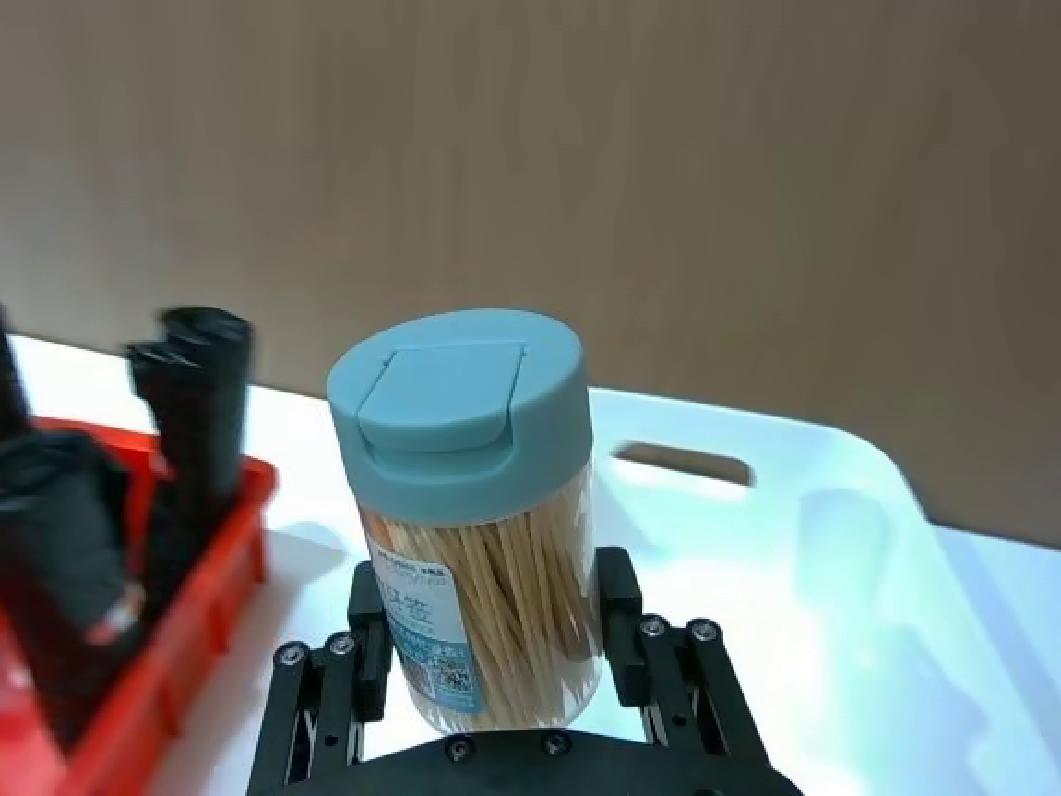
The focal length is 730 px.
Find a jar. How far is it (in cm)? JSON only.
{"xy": [462, 409], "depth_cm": 11.0}
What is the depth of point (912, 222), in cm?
41.3
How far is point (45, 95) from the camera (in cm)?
50.1
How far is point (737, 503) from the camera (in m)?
0.418
